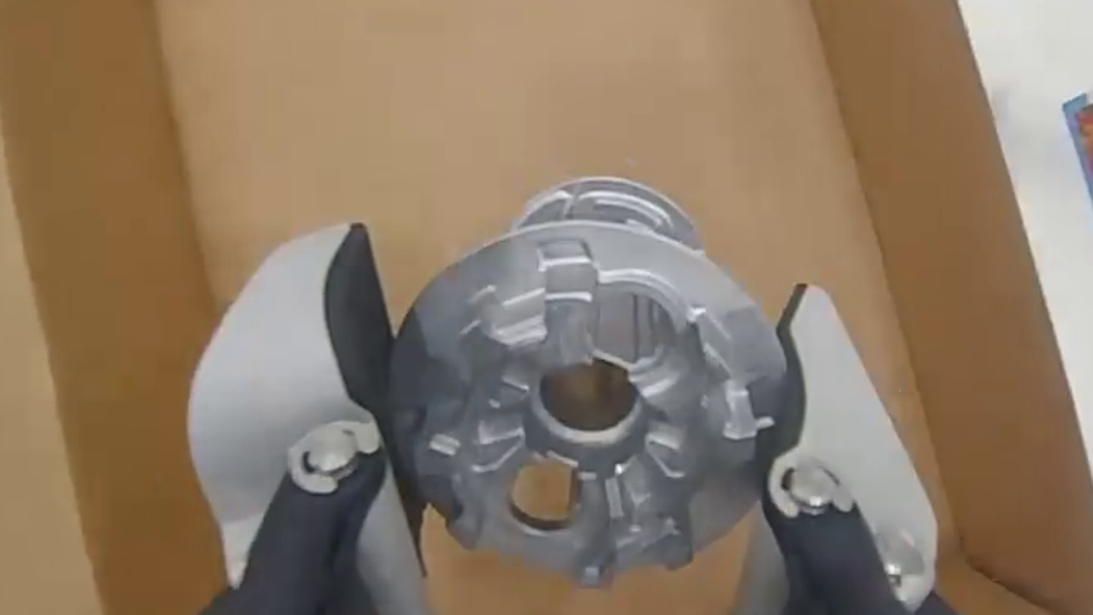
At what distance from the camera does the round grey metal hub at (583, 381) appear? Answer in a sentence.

The depth at the round grey metal hub at (583, 381) is 11.9 cm.

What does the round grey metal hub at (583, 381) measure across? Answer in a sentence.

From the image, the width of the round grey metal hub at (583, 381) is estimated at 5.6 cm.

